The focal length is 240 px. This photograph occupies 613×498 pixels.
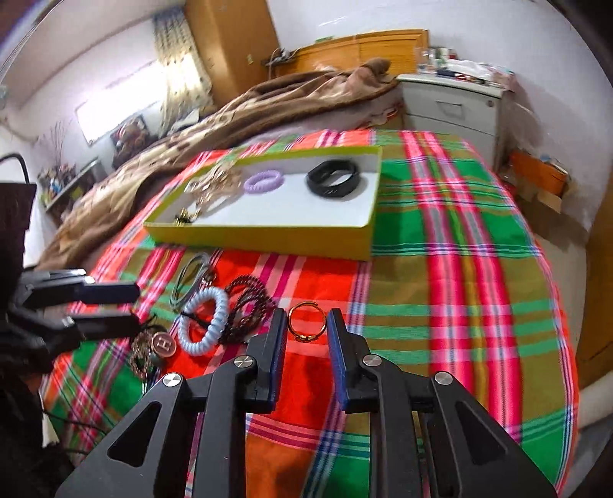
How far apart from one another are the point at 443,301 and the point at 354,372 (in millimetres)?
96

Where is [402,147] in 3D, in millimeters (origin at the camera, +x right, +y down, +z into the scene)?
(142, -159, 297)

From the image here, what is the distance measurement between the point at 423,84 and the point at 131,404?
1031 millimetres

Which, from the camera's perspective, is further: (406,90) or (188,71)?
(188,71)

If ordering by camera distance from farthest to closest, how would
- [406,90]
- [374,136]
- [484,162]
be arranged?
[406,90] > [374,136] > [484,162]

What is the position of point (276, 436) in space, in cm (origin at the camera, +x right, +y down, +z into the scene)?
(-1.6, 9.9, 10.2)

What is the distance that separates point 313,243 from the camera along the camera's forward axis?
17.5 centimetres

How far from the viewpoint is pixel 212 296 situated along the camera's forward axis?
17.0cm

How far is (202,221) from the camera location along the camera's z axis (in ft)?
0.886

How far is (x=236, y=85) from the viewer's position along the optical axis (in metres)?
1.586

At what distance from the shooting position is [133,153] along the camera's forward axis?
5.397 feet

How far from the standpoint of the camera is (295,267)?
18.7cm

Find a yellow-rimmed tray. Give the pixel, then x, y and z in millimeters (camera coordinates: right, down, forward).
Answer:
[268,241], at (-29, -12, 190)

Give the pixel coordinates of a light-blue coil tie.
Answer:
(203, 320)

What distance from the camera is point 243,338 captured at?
5.96 inches

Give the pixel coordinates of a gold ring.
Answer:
[307,322]

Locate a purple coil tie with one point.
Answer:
(263, 181)

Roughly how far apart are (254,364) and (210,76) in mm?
2785

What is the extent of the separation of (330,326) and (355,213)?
0.132 m

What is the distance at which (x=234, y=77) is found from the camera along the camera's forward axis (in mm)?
1531

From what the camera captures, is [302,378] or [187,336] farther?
[187,336]

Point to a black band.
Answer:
(332,178)
